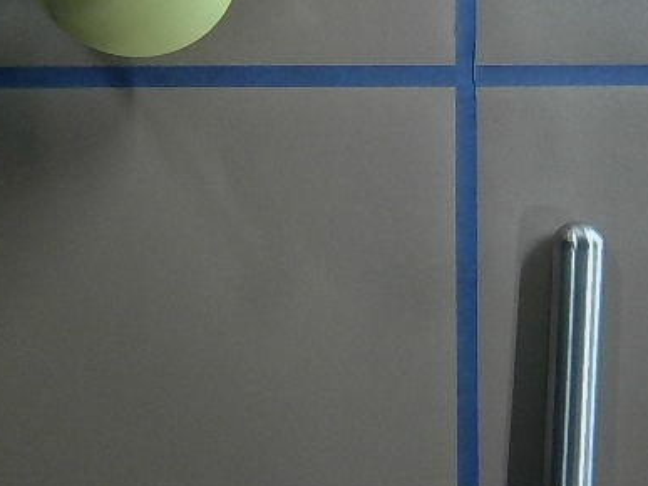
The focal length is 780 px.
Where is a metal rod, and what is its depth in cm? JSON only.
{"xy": [576, 253], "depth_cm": 34.7}
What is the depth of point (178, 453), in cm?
35.8
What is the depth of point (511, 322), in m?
0.362
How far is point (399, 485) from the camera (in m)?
0.362
